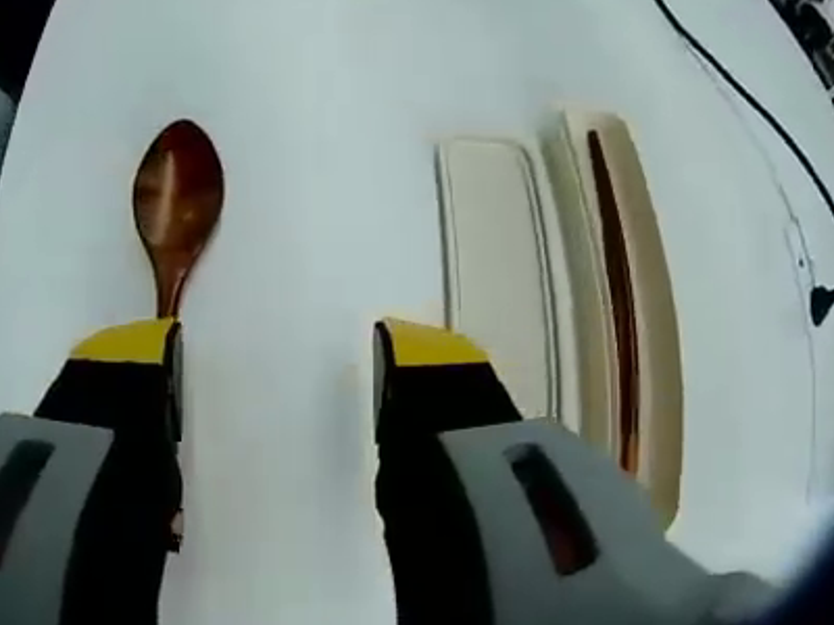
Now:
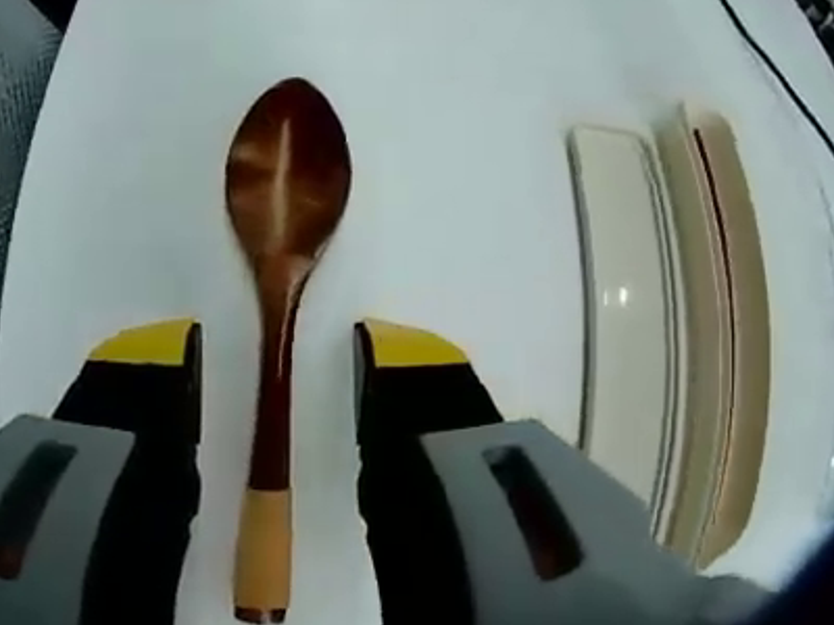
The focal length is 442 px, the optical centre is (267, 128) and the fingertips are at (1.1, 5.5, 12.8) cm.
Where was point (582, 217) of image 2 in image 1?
[446, 222]
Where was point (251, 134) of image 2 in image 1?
[149, 164]
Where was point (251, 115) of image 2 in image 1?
[151, 149]
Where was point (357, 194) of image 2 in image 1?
[230, 210]
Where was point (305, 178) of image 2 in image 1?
[189, 197]
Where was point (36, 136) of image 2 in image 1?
[2, 175]
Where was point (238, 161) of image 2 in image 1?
[142, 184]
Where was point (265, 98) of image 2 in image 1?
[161, 137]
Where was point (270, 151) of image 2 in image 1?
[158, 176]
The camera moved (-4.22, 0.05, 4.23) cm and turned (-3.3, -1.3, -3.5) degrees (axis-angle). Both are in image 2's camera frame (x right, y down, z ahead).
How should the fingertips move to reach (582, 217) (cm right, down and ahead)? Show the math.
In image 1: (446, 222)
Lens distortion: too large to triangulate
Depth ≈ 13.9 cm
Right of the camera ≈ 12.4 cm
Down from the camera ≈ 3.5 cm
Offset = (right, down, depth) − fingertips = (12.4, 3.5, 13.9) − (1.1, 5.5, 12.8) = (11.3, -2.0, 1.1) cm
Between the fingers? no
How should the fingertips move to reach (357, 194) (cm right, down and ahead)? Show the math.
In image 1: (230, 210)
Lens distortion: small
With the camera's turn undone = (230, 210) rotated by (3.3, 1.3, 3.5) degrees = (236, 182)
Disparity in x = 236 − 357 = -121 px
Pixels from centre = 236 − 267 = -31 px
Depth = (focal length × move right − pixels from centre × move ahead) ÷ disparity = (442 × (-4.22) − (-31) × 4.23) ÷ (-121) = (-1865.24 − (-131.13)) ÷ (-121) = -1734.11 ÷ (-121) = 14.3 cm
Right of the camera = (x − centre x) × depth ÷ focal length = (357 − 267) × 14.3 ÷ 442 = 2.9 cm
Down from the camera = (y − centre y) × depth ÷ focal length = (194 − 128) × 14.3 ÷ 442 = 2.1 cm
Offset = (right, down, depth) − fingertips = (2.9, 2.1, 14.3) − (1.1, 5.5, 12.8) = (1.8, -3.4, 1.5) cm
Between the fingers? no
